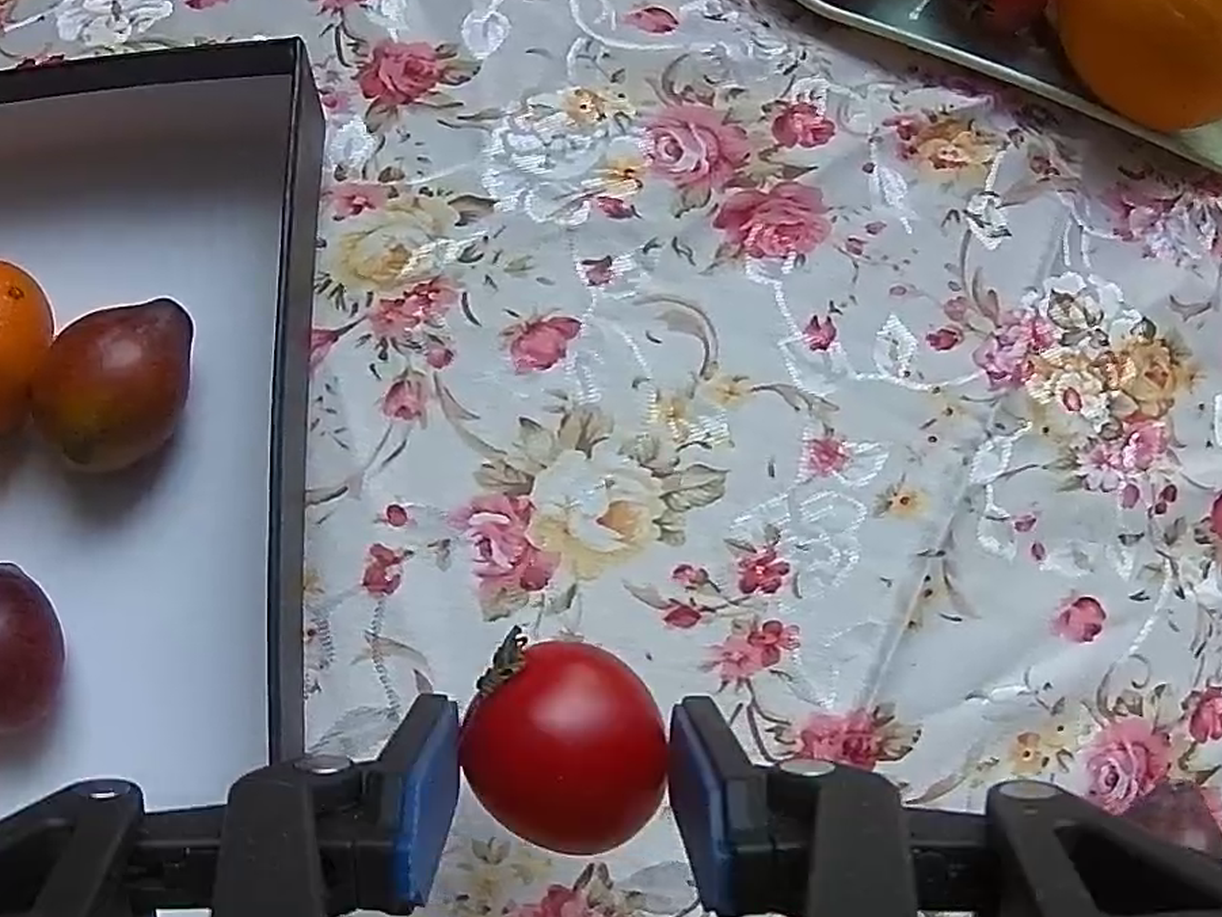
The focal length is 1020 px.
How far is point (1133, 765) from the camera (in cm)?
22.3
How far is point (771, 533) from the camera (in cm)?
23.2
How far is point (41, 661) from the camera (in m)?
0.197
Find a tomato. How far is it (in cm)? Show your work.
Location: (562, 748)
Opposite edges: (529, 841), (606, 652)
Apparent size = sqrt((606 - 529)**2 + (841 - 652)**2) = 204 px
Real size ~ 3.0 cm
Distance from the camera = focal length * real size / apparent size = 1020 * 3.0 / 204 = 15.0 cm
